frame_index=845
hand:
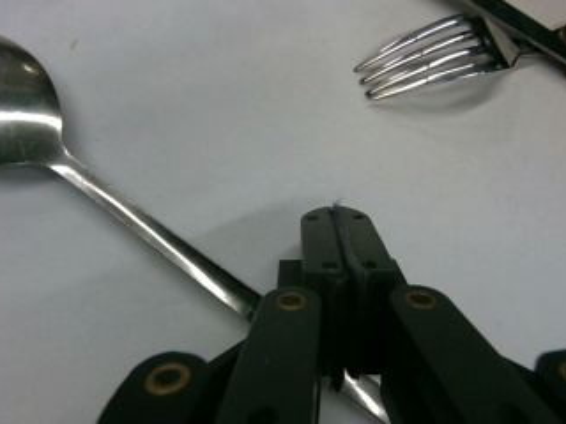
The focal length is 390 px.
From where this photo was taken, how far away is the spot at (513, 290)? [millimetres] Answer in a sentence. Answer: From where the picture was taken, the spot at (513, 290) is about 123mm away.
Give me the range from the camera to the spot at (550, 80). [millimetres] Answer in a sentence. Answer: The spot at (550, 80) has a depth from the camera of 156mm.
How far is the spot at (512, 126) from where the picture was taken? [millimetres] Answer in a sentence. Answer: Looking through the camera, the spot at (512, 126) is about 144mm away.
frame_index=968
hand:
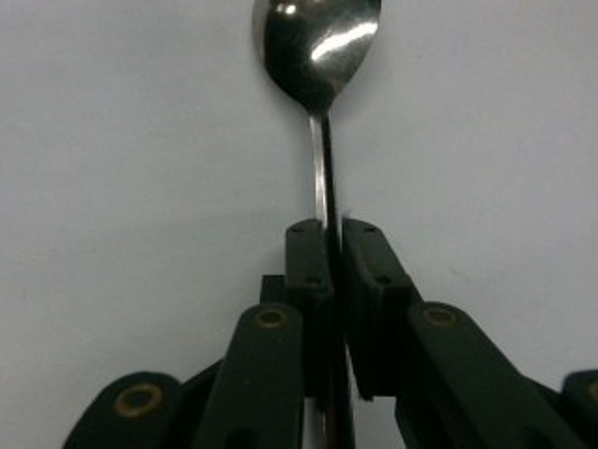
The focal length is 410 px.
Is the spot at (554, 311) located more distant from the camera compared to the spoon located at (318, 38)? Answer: yes
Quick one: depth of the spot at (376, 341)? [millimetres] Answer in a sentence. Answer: By my estimate, the spot at (376, 341) is 73mm from the camera.
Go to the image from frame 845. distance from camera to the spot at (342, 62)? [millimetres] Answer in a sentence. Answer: Along the camera's viewing axis, the spot at (342, 62) is 136mm out.
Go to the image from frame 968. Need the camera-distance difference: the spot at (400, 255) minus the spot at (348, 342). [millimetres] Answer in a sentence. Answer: The spot at (400, 255) is more remote from the camera than the spot at (348, 342) by 32mm.
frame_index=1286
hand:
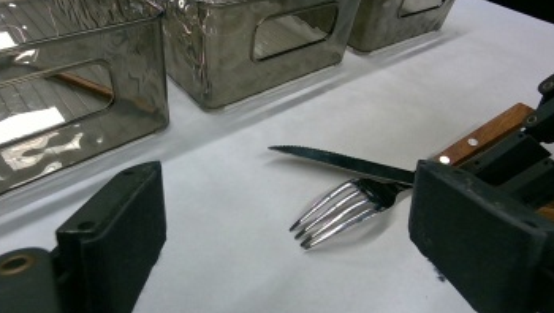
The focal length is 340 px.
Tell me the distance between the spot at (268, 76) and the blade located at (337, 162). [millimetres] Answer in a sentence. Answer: The vector from the spot at (268, 76) to the blade located at (337, 162) has a length of 88mm.
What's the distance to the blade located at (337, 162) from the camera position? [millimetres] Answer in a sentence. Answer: Relative to the camera, the blade located at (337, 162) sits at a depth of 217mm.
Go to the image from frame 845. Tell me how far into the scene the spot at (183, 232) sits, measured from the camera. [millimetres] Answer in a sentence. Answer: The depth of the spot at (183, 232) is 107mm.
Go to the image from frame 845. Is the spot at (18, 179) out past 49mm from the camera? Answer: yes
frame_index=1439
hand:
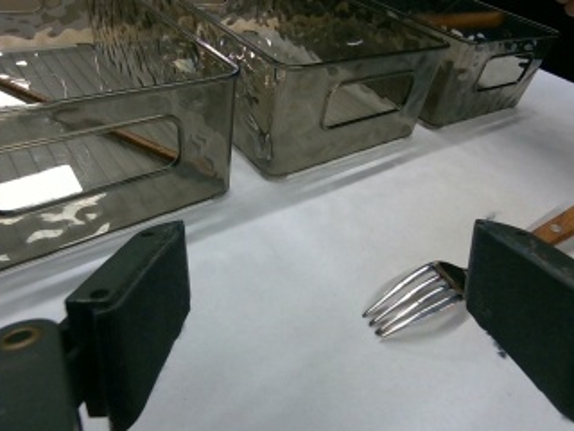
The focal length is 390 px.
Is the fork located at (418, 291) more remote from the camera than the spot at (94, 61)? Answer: no
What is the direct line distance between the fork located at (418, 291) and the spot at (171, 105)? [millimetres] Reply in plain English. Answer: Straight-line distance, the fork located at (418, 291) to the spot at (171, 105): 146mm.
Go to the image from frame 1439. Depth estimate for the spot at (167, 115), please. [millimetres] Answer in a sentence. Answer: The depth at the spot at (167, 115) is 178mm.
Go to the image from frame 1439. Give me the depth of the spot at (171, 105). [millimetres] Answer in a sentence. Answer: The distance between the camera and the spot at (171, 105) comes out to 176mm.
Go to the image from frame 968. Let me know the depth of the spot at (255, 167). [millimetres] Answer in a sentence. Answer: By my estimate, the spot at (255, 167) is 114mm from the camera.
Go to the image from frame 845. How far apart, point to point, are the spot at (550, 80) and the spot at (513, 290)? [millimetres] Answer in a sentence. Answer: The direct distance between the spot at (550, 80) and the spot at (513, 290) works out to 95mm.
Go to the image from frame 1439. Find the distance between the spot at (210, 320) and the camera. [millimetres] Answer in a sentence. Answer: Along the camera's viewing axis, the spot at (210, 320) is 174mm out.
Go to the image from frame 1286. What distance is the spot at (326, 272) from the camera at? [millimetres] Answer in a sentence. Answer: The range from the camera to the spot at (326, 272) is 167mm.
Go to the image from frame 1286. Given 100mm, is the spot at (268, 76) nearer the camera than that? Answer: no
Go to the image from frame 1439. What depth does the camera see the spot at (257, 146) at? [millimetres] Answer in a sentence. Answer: From where the picture was taken, the spot at (257, 146) is about 249mm away.
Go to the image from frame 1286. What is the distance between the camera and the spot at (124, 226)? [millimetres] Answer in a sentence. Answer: The range from the camera to the spot at (124, 226) is 71mm.
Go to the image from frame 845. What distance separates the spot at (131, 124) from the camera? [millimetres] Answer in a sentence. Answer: The depth of the spot at (131, 124) is 113mm.
